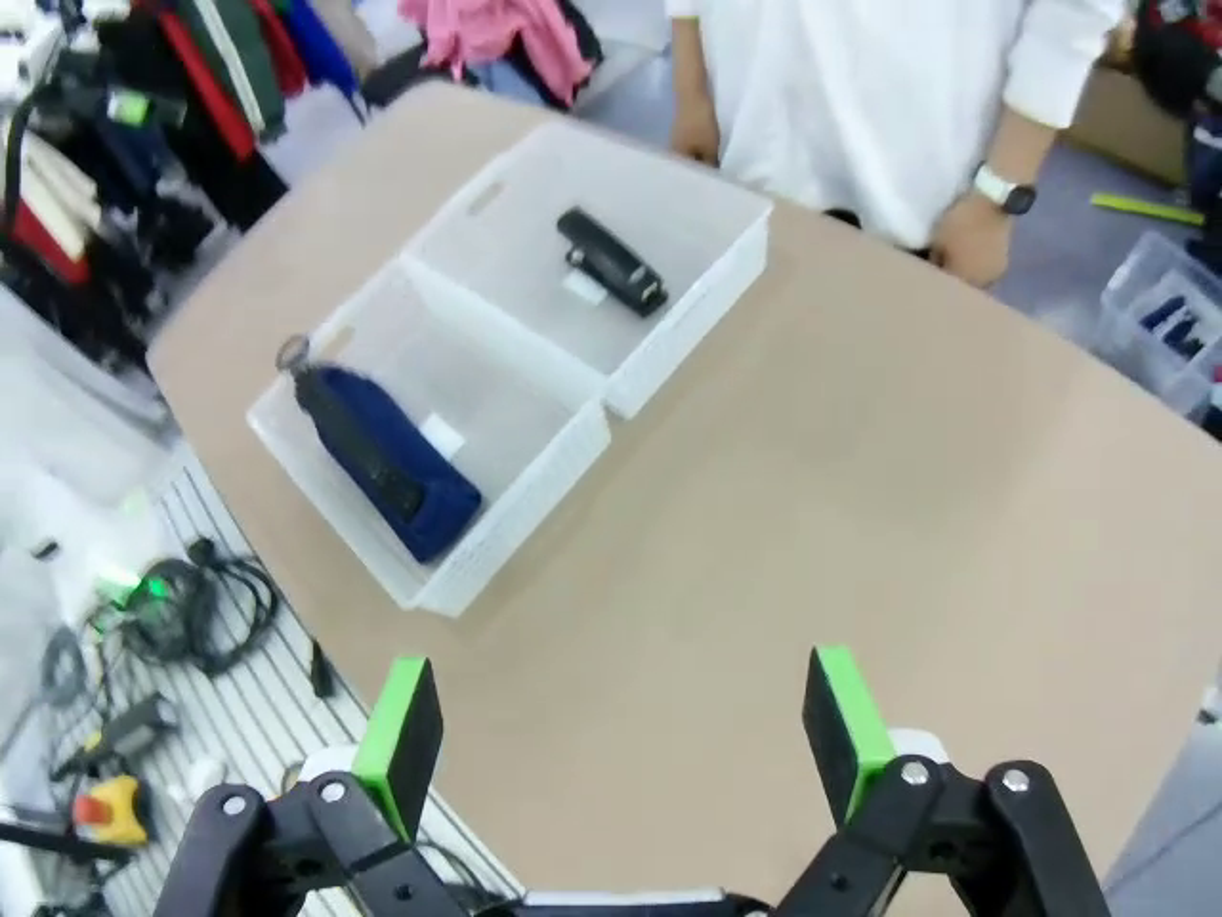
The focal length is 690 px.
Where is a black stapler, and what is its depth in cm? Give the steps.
Position in the image: (611, 260)
Edge pixels: (595, 279), (625, 244)
Span in the image = √((625 - 595)² + (279 - 244)²) = 46 px
Physical span ≈ 4.1 cm
Distance from the camera = focal length × physical span / span in the image = 690 × 4.1 / 46 = 61.5 cm
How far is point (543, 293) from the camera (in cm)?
65.6
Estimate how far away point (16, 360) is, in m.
1.460
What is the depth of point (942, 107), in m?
0.538
